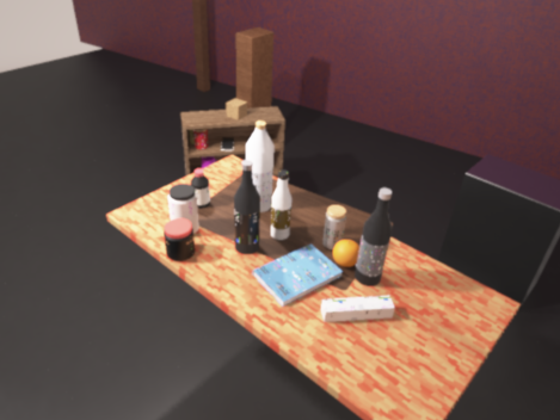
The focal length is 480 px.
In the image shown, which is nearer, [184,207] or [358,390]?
[358,390]

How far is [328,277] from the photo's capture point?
1360mm

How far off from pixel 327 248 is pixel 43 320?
1633 millimetres

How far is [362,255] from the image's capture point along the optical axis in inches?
52.00

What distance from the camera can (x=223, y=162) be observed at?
6.173 ft

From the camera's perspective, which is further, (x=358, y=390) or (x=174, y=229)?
(x=174, y=229)

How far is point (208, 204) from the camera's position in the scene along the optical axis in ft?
5.37

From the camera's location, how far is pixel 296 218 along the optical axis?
1606mm

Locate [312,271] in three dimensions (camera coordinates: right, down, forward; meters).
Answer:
(0.093, 0.177, 1.377)

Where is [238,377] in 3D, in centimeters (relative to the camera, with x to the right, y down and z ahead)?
(-18.7, 75.3, 214.6)

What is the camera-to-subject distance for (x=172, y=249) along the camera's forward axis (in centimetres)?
138.1

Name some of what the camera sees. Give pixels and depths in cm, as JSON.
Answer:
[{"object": "bottle", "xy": [201, 189], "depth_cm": 158.3}, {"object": "book", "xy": [296, 275], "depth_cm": 136.2}]

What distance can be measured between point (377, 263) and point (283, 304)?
282 millimetres

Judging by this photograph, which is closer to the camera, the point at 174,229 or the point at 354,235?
the point at 174,229

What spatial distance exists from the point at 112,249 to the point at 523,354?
225.4 centimetres

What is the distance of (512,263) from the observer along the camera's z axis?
244.2 centimetres

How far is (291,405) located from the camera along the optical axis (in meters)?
2.05

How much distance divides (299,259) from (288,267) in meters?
0.05
